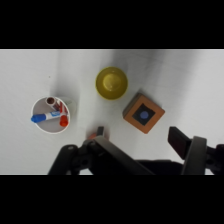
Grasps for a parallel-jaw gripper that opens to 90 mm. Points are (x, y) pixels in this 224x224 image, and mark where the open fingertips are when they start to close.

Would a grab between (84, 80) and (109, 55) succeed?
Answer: No

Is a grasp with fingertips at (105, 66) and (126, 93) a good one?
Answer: Yes

